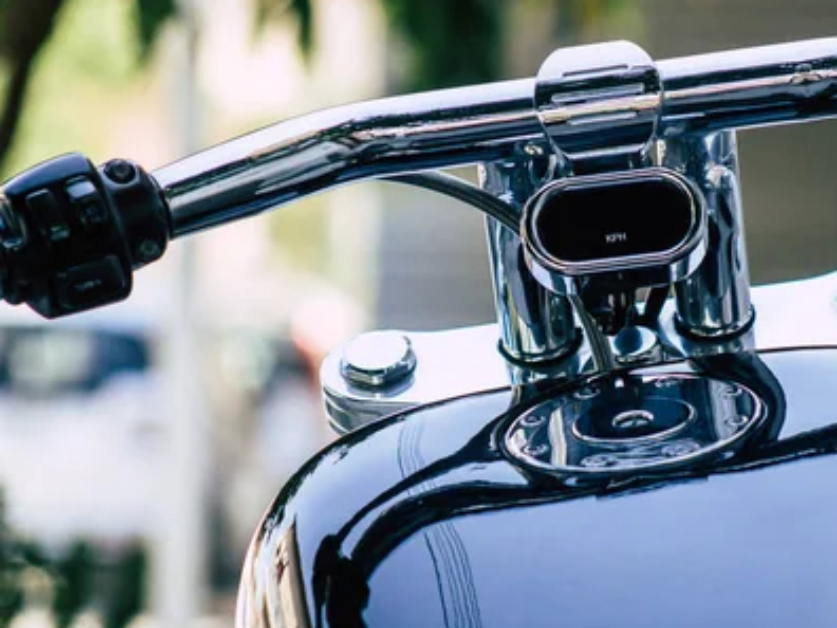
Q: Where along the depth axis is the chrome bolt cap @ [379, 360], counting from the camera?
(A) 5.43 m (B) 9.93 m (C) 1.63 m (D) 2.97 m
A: (C)
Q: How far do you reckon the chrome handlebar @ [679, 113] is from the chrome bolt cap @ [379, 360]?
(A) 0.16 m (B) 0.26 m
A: (B)
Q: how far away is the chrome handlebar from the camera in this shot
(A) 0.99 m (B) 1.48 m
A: (B)
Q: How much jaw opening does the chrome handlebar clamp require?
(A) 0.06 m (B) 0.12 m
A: (A)
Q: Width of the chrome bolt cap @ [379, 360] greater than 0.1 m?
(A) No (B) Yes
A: (A)
